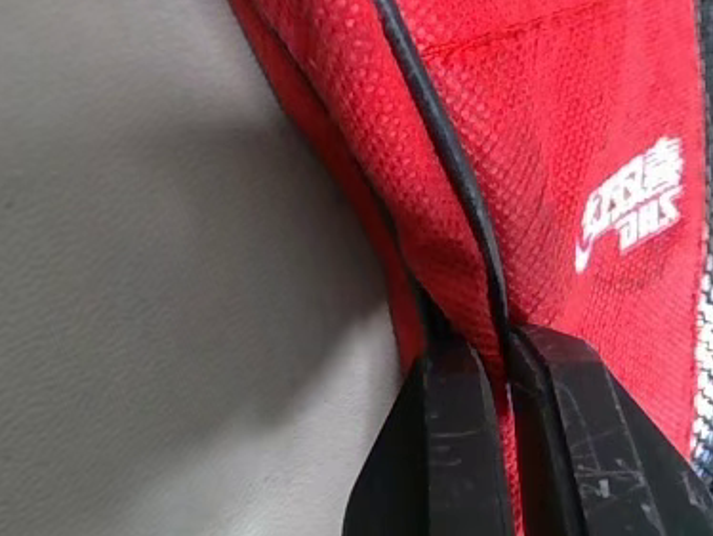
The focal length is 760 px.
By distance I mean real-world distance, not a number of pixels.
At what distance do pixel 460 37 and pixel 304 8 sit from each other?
0.080 feet

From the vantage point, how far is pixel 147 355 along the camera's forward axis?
0.299ft

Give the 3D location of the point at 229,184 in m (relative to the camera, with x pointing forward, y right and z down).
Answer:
(0.095, -0.016, -0.010)

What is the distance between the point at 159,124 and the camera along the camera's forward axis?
8.7 cm

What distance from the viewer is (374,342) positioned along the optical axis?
0.389 ft

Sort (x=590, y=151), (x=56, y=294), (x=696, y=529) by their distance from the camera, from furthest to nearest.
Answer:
(x=590, y=151) → (x=56, y=294) → (x=696, y=529)

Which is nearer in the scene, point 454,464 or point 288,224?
point 454,464

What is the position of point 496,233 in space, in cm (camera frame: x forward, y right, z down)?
(9.3, 1.7, -0.4)

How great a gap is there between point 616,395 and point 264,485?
5.5 cm

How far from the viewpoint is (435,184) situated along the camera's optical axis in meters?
0.083

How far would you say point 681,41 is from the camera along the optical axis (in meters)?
0.156

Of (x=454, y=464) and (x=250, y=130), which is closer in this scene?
(x=454, y=464)

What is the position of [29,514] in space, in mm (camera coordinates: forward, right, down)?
(84, -35, 27)

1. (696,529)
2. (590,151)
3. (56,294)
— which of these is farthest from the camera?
(590,151)

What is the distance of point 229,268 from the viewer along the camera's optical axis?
0.319ft

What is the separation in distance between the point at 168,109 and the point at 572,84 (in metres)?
0.063

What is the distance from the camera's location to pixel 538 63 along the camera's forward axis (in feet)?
0.340

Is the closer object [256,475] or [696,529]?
[696,529]

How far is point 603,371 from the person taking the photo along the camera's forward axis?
3.08 inches

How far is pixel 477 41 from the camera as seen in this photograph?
0.092m

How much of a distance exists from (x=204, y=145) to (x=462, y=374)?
4.1 centimetres

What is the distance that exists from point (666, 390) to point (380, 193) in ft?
0.405
